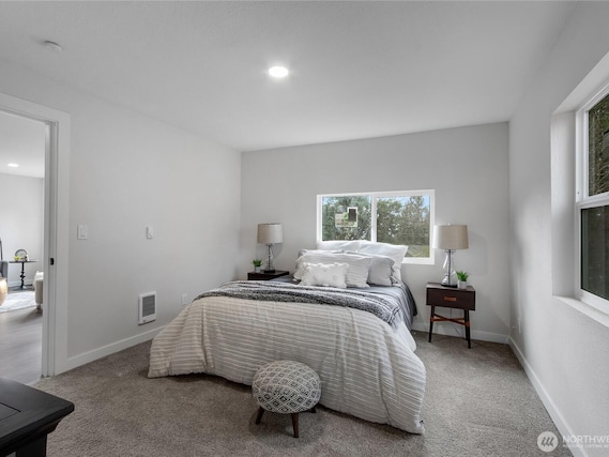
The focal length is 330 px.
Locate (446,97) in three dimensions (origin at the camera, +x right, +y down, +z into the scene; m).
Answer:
(1.24, -1.15, 2.98)

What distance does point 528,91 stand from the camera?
280cm

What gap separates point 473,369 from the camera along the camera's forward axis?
288 cm

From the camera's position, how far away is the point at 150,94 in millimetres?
2875

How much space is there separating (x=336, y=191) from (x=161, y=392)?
9.85 ft

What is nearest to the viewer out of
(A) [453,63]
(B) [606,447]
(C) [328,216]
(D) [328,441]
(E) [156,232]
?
(B) [606,447]

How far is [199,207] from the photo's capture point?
164 inches

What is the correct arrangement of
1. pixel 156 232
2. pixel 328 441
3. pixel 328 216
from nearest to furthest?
pixel 328 441, pixel 156 232, pixel 328 216

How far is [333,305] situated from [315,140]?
2591 millimetres

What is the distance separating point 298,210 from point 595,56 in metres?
3.39

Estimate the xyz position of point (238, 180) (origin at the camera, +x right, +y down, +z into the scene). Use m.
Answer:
(-0.99, -0.71, 4.92)

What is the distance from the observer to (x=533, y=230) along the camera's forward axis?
2.65 meters

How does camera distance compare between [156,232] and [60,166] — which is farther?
[156,232]

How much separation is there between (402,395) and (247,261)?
3.30 m

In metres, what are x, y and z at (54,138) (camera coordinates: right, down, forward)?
(-2.01, -0.72, 2.62)

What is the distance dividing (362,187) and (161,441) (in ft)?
11.0

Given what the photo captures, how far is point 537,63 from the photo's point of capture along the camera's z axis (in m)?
2.39

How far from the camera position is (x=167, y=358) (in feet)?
8.53

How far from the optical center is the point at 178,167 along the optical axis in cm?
381

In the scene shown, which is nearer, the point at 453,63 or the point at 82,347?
the point at 453,63

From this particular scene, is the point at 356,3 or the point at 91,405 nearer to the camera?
the point at 356,3

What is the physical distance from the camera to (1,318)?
430cm

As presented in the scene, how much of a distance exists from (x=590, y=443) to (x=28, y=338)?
15.6 ft
